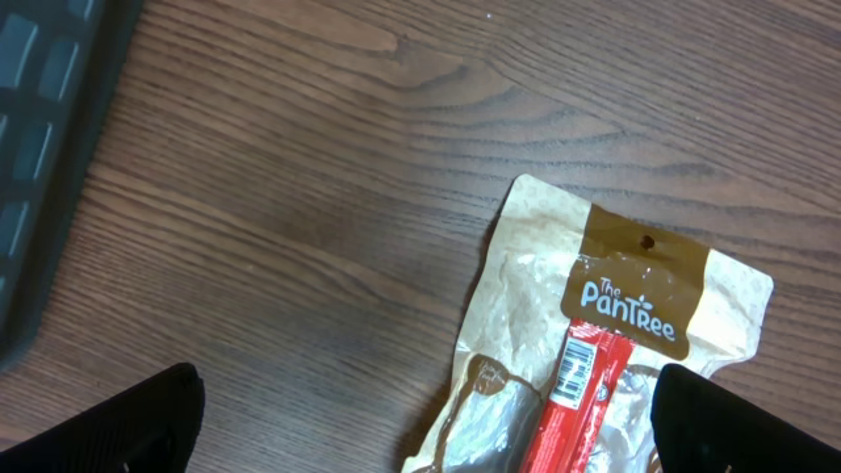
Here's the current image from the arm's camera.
Could you estimate how far the packet seen at 599,270 is from the fingertips of the gripper? Answer in centimetres.
Approximately 15.5 cm.
The gripper needs to line up with the barcode seen at 580,352; what side-to-side move does that take? Answer in centimetres.
Right: 7.9 cm.
How far must you still advance to be level with the barcode seen at 580,352? Answer in centimetres.
Approximately 9.2 cm.
